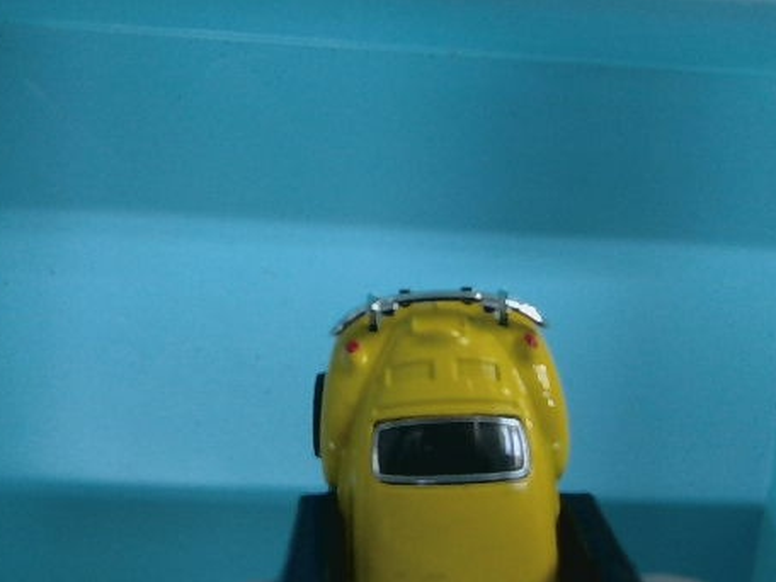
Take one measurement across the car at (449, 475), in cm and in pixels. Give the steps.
Actual size: about 4.3 cm
Endpoints: (324, 475), (560, 475)
Size in pixels = 560 - 324 = 236 px
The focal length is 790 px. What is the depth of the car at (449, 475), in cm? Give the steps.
Depth = focal length * actual size / size in pixels = 790 * 4.3 / 236 = 14.4 cm
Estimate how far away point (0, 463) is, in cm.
27.8
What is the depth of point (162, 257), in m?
0.266
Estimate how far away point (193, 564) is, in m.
0.287
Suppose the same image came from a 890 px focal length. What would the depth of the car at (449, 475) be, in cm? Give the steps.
Depth = focal length * actual size / size in pixels = 890 * 4.3 / 236 = 16.2 cm
